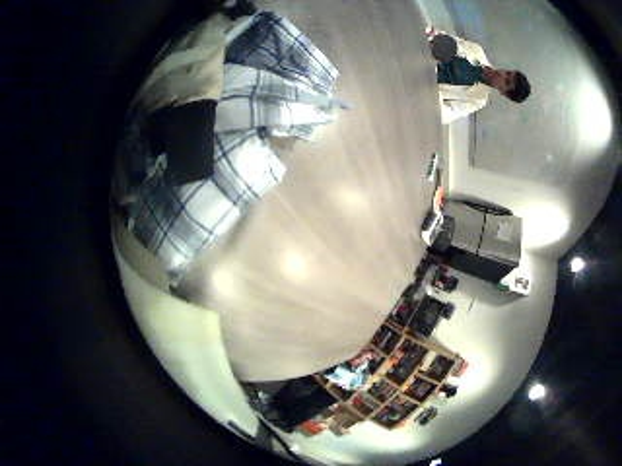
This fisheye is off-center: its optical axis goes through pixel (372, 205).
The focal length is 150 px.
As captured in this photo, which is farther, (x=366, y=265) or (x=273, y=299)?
(x=366, y=265)

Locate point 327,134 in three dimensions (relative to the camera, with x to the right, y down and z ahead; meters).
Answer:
(-0.068, -0.106, 0.201)

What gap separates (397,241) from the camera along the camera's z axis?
0.482m

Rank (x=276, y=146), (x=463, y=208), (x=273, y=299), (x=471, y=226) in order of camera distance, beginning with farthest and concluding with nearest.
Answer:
1. (x=463, y=208)
2. (x=471, y=226)
3. (x=273, y=299)
4. (x=276, y=146)

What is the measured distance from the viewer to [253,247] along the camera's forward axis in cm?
15.0

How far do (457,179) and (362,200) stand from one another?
2.025m

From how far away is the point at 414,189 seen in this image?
1.632 feet

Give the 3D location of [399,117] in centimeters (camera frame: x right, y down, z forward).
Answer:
(6.7, -22.2, 33.2)

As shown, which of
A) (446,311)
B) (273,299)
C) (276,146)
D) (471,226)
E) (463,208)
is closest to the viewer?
(276,146)

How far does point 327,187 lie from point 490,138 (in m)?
1.838

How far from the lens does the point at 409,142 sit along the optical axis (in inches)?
15.52

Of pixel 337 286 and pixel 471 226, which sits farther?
pixel 471 226

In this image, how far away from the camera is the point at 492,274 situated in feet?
5.348

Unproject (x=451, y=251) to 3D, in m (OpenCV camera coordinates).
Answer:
(1.191, 0.700, 1.985)

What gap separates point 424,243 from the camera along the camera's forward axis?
2.592 ft

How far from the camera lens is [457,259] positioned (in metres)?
1.929

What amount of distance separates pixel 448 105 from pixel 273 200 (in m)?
1.026

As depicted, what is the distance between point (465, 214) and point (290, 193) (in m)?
2.349

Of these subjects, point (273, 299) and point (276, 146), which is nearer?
point (276, 146)

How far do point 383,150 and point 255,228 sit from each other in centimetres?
28.2

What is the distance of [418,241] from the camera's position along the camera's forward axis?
26.83 inches

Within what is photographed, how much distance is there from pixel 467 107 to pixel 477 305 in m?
2.481

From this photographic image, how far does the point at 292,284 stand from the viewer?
20.5 cm
